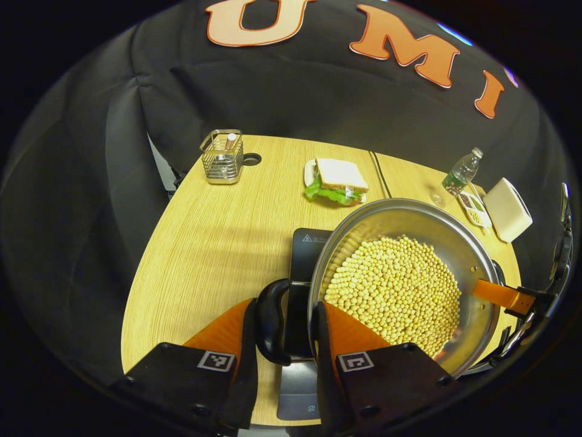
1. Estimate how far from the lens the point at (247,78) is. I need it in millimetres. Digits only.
448
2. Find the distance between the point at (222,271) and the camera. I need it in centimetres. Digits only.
30.0
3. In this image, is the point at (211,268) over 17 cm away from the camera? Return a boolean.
True
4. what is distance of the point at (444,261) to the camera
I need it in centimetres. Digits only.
20.7
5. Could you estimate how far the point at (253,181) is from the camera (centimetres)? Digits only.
46.1
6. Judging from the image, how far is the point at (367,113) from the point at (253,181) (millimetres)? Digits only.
439
